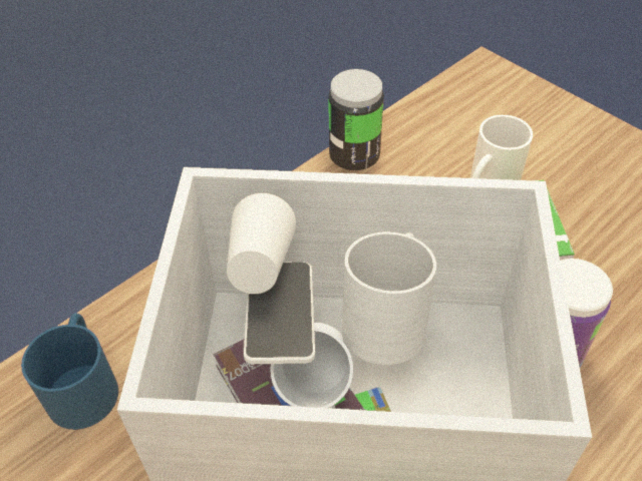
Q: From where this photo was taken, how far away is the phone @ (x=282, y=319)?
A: about 74.1 cm
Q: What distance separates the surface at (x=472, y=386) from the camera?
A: about 88.4 cm
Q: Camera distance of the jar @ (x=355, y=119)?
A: about 104.8 cm
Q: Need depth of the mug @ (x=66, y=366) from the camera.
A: about 89.6 cm
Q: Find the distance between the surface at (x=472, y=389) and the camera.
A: about 88.1 cm
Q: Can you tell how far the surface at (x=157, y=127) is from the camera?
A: about 259.8 cm
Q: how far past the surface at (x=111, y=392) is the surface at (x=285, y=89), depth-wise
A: about 186.6 cm
